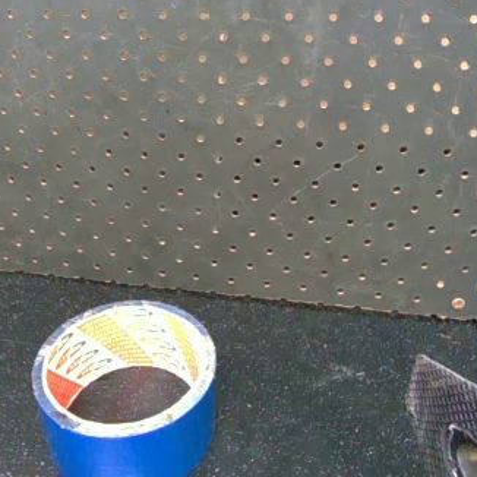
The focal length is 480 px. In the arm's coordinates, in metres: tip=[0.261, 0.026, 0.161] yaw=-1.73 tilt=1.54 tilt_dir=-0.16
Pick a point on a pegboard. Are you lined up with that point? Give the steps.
Pegboard: at (344, 132)
Where the gripper would land if it went straight down: below the picture
Gap right in the picture ≈ 0.094 m
Gap up in the picture ≈ 0.215 m
Picture right, in the arm's axes = (cos(yaw), sin(yaw)) = (cos(-1.73), sin(-1.73)) = (-0.159, -0.987)
Picture up, in the arm's axes = (-sin(yaw), cos(yaw)) = (0.987, -0.159)
Move = gap right × picture right + gap up × picture up = 0.094 × (-0.159, -0.987) + 0.215 × (0.987, -0.159) = (0.197, -0.127) m
Target = tip + move = (0.261, 0.026) + (0.197, -0.127) = (0.458, -0.101) m
Distance to move = √(0.197² + (-0.127)²) = 0.234 m
Lined up (within 0.02 m)? 0.234 ≥ 0.02, so no
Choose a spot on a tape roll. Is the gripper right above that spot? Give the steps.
Tape roll: at (123, 372)
Where the gripper would land if it went straight down: below the picture
Gap right in the picture ≈ -0.042 m
Gap up in the picture ≈ 0.138 m
Picture right, in the arm's axes = (cos(yaw), sin(yaw)) = (cos(-1.73), sin(-1.73)) = (-0.159, -0.987)
Picture up, in the arm's axes = (-sin(yaw), cos(yaw)) = (0.987, -0.159)
Move = gap right × picture right + gap up × picture up = -0.042 × (-0.159, -0.987) + 0.138 × (0.987, -0.159) = (0.143, 0.020) m
Target = tip + move = (0.261, 0.026) + (0.143, 0.020) = (0.404, 0.046) m
Distance to move = √(0.143² + 0.020²) = 0.144 m
Lined up (within 0.02 m)? 0.144 ≥ 0.02, so no
